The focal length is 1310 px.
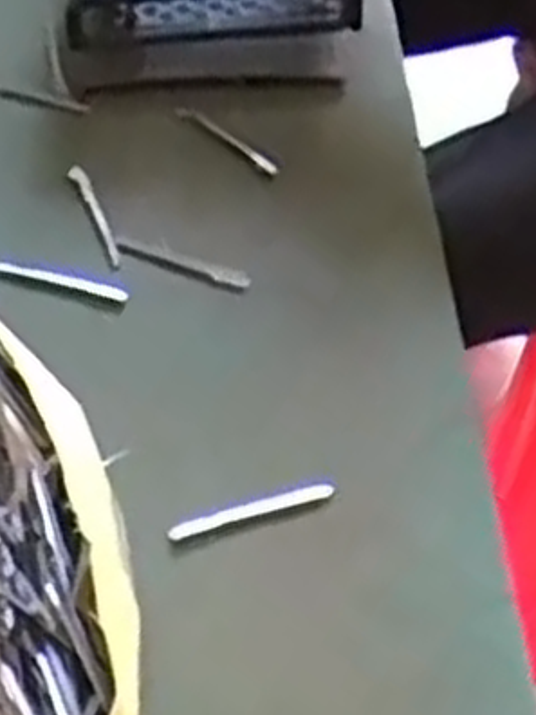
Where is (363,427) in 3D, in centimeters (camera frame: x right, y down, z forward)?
(3.9, 2.9, 55.6)

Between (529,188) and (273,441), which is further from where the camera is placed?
(529,188)

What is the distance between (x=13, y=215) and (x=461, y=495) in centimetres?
25.3

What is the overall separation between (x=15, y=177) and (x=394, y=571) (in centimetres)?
27.4

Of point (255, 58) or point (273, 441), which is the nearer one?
point (273, 441)

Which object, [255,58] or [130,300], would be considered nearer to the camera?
[130,300]

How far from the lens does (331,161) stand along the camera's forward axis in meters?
0.67

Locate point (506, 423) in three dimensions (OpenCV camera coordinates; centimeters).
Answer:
(16.8, 4.6, 95.7)

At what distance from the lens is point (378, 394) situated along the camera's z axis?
0.57 m

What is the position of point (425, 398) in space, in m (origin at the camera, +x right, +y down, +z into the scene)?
(0.065, 0.017, 0.561)

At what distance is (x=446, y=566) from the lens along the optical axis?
519 mm

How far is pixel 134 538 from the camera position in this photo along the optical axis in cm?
52.3

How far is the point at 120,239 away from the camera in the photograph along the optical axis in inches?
25.00

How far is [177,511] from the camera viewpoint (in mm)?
545

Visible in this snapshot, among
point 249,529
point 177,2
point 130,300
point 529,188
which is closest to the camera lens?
point 249,529

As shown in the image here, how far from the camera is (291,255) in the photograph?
0.63 meters

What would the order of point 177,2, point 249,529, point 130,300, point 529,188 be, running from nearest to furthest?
point 249,529, point 130,300, point 177,2, point 529,188

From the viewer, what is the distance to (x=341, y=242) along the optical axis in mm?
635

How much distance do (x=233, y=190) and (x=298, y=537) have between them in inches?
7.91

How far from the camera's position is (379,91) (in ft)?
2.30

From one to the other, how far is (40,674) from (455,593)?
163mm

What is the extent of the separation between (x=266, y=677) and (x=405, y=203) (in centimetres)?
26.1

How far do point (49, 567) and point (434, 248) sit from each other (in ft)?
0.82
